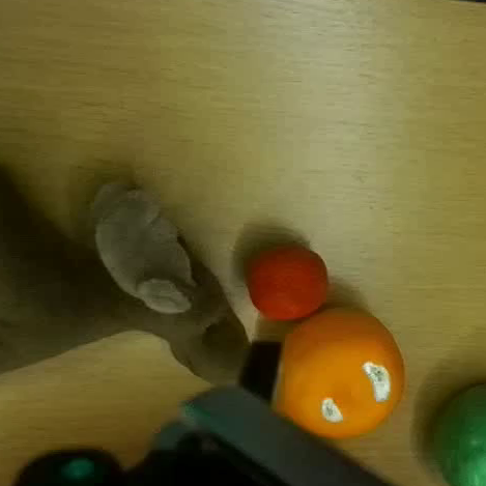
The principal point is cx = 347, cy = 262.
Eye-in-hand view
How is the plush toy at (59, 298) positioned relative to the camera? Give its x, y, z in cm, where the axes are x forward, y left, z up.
(36.8, 13.9, -1.8)
